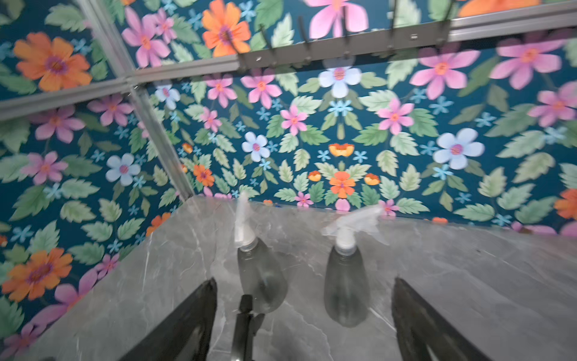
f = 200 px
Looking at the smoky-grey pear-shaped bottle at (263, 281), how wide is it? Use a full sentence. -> Width-wise, the smoky-grey pear-shaped bottle at (263, 281) comes in at 7.6 cm.
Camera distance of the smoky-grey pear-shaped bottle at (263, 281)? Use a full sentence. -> The camera's distance to the smoky-grey pear-shaped bottle at (263, 281) comes out to 37.5 cm.
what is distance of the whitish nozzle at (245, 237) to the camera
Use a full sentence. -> In this image, the depth of the whitish nozzle at (245, 237) is roughly 33.6 cm.
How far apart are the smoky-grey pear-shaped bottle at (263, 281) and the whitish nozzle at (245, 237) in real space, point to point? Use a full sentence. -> The whitish nozzle at (245, 237) lies at a distance from the smoky-grey pear-shaped bottle at (263, 281) of about 9.8 cm.
